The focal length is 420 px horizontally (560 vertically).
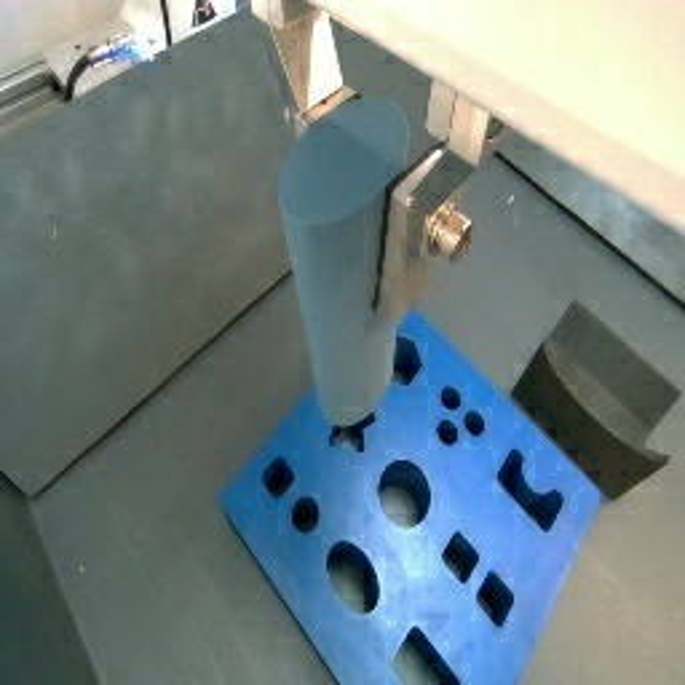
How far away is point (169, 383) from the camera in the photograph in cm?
43.5

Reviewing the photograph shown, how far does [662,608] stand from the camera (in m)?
0.360

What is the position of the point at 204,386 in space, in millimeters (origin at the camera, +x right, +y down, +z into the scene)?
(-135, 32, 435)

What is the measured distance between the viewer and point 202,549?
0.368 m

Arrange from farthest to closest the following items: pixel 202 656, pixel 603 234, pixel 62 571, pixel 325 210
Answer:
pixel 603 234
pixel 62 571
pixel 202 656
pixel 325 210

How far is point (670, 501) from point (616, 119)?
45.9cm

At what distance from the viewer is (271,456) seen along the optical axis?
35.3 centimetres

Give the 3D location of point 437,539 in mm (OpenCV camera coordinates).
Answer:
(81, 115, 329)

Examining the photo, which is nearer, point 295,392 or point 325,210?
point 325,210

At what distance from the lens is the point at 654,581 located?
0.369m

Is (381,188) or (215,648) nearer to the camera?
(381,188)

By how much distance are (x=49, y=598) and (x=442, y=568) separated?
12.33 inches

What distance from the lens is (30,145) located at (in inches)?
13.76

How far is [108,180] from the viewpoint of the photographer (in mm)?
380

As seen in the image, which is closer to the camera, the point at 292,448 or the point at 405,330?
the point at 292,448

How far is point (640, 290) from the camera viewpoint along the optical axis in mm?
508

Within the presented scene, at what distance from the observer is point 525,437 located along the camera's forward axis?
36.8 centimetres

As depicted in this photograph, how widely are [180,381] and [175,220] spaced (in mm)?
123

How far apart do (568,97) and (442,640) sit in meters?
0.303

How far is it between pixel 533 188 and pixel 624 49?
0.579 m

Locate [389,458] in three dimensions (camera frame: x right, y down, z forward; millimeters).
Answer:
(46, 72, 355)

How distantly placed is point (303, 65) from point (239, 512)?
0.272 m

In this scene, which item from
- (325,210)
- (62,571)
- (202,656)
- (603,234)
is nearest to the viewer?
(325,210)
